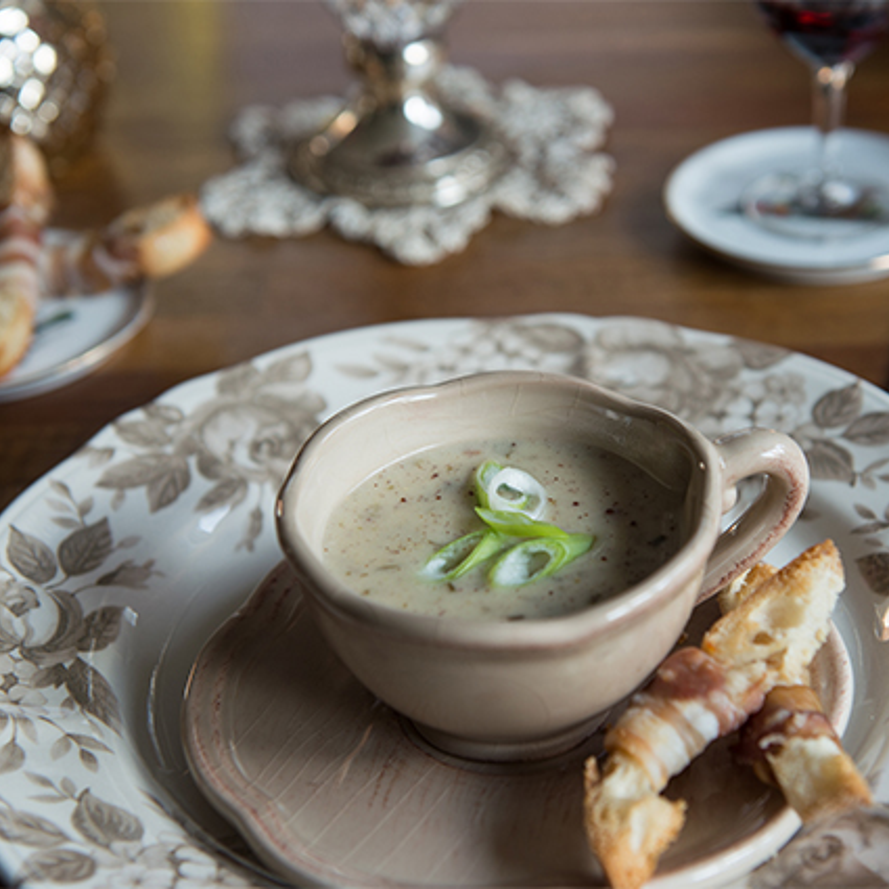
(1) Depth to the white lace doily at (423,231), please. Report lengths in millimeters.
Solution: approx. 607 millimeters
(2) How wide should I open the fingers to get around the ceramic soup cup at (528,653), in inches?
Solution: approx. 4.3 inches
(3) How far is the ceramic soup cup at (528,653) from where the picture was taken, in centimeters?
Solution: approx. 35.5 centimeters
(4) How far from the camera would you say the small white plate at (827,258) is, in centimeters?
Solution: approx. 57.0 centimeters
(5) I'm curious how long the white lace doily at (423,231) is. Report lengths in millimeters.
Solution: approx. 151 millimeters
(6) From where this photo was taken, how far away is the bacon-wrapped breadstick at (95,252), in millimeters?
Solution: approx. 569 millimeters
